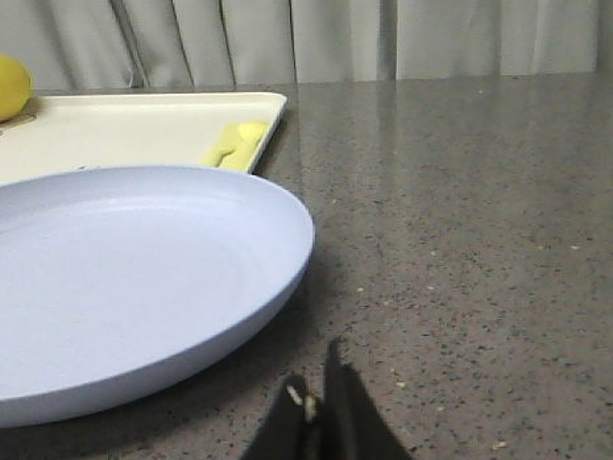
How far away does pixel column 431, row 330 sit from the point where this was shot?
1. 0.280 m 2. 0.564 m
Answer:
1. 0.280 m
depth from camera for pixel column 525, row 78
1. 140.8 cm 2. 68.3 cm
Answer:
2. 68.3 cm
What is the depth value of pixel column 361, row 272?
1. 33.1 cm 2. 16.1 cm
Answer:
1. 33.1 cm
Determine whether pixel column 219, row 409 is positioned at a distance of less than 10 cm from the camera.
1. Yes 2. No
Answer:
2. No
